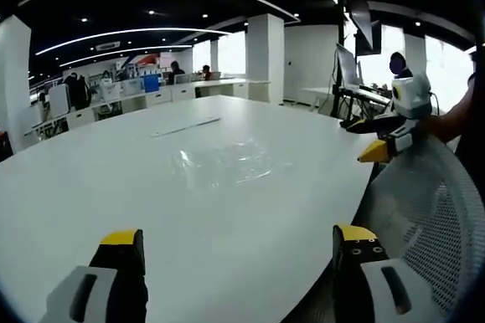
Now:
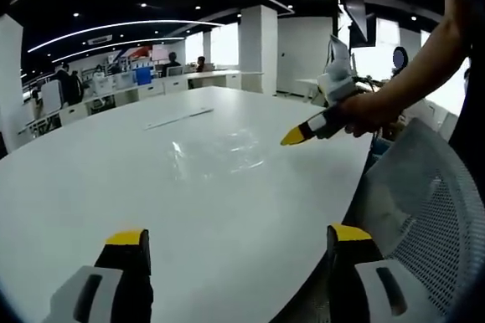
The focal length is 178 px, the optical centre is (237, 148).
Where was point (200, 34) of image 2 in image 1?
[207, 42]
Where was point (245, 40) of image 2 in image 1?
[252, 49]
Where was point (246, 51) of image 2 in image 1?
[253, 60]
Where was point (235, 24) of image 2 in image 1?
[242, 33]
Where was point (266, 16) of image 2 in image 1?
[273, 24]
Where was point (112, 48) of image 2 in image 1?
[120, 54]
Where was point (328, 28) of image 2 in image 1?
[334, 36]
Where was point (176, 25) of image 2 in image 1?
[183, 33]
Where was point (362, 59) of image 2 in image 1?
[368, 67]
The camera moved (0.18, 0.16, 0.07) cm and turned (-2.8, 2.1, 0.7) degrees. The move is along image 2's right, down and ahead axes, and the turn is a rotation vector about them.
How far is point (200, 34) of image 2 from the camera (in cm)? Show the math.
Match in image 1: (207, 42)
Lens distortion: too large to triangulate
Depth: about 574.3 cm
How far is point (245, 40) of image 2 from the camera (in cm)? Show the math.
Match in image 1: (252, 49)
Lens distortion: too large to triangulate
Depth: about 408.8 cm
